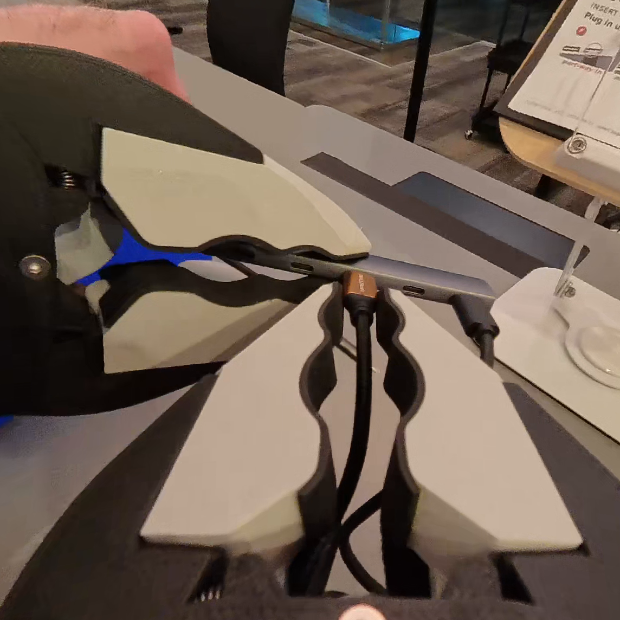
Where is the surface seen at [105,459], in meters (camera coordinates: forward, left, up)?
(0.311, 0.137, -0.104)

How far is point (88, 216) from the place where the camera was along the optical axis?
0.131 meters

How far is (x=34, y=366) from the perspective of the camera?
121mm

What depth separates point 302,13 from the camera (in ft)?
13.170

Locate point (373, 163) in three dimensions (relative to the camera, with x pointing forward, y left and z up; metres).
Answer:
(0.640, -0.097, 0.209)

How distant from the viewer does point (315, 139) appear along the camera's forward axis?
0.698 metres

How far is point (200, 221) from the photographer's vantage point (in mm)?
127

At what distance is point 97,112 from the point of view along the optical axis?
108 mm

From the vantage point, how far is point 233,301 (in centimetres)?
14.2

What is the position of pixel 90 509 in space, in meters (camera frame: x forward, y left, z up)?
(0.070, 0.033, -0.031)

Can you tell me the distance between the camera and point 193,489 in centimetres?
7.1

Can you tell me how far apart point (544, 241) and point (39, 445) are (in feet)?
1.756

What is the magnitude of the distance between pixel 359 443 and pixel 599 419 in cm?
29.8

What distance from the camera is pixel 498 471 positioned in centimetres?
6.9
